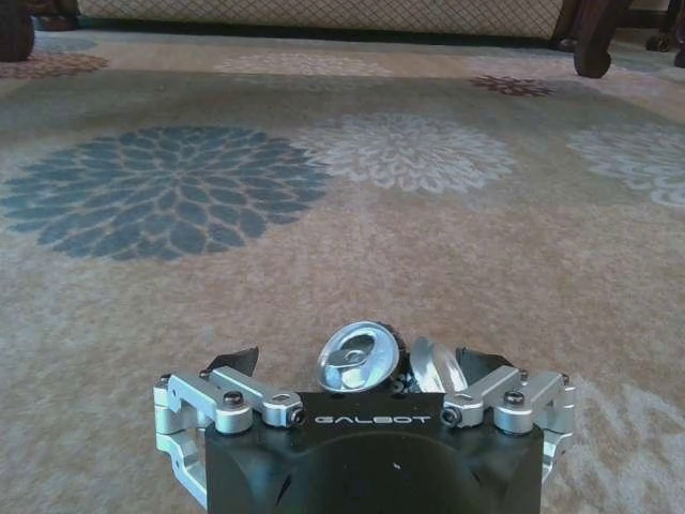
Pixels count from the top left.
What depth would a depth sensor at the camera report for pixel column 67, row 136? (Unit: inches)
Answer: Around 24.7 in.
In this picture, how far from the camera is pixel column 71, row 19? (Unit: inches)
Answer: Around 53.8 in.
Depth of pixel column 597, row 319 from the viewer? (Unit: inches)
Answer: Around 14.1 in.
Looking at this photo, is pixel column 350, row 312 or pixel column 513, row 101 farther from where the picture was taken?
Answer: Pixel column 513, row 101.
In this picture, how far from the camera is pixel column 60, row 49? (Unit: inches)
Answer: Around 44.4 in.
Distance from pixel column 513, row 101 to pixel column 67, row 136? (Unit: inches)
Answer: Around 34.7 in.
Can you tell how far pixel column 16, row 455 is from the camera? (Unit: inches)
Answer: Around 9.3 in.
